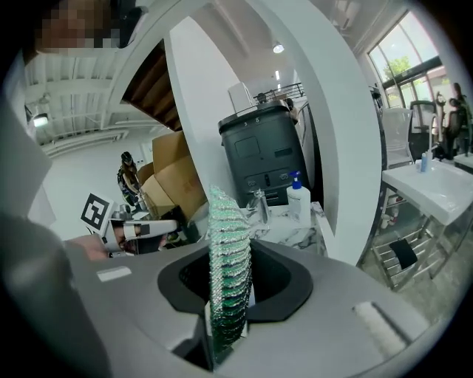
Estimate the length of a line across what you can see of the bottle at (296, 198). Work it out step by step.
Physical size ≈ 7.0 cm
Edge pixels: (288, 199), (310, 198)
Size in pixels = √((310 − 288)² + (199 − 198)²) = 22 px
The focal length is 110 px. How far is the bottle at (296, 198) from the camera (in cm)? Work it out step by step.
Distance = focal length × physical size / size in pixels = 110 × 7.0 / 22 = 35.0 cm
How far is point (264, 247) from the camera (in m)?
0.08
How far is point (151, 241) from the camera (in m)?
0.18
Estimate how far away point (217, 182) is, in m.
0.94
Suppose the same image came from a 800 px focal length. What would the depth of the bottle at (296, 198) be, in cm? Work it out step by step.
Distance = focal length × physical size / size in pixels = 800 × 7.0 / 22 = 254.5 cm
